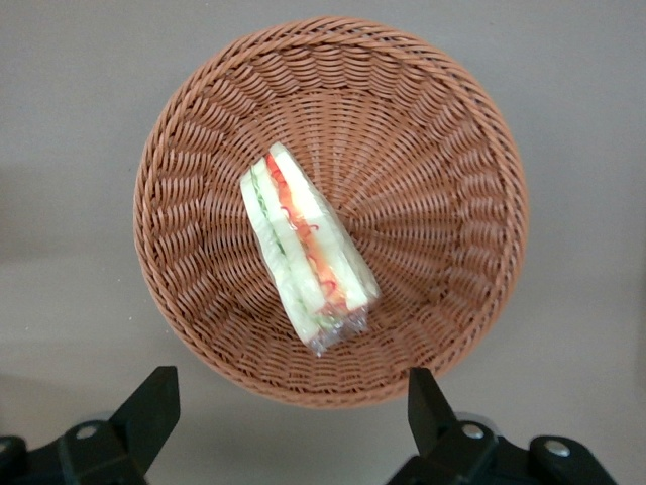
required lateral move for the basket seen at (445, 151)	Right.
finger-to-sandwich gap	98 mm.
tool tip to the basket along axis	169 mm.
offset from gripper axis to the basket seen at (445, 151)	109 mm right / 103 mm up.
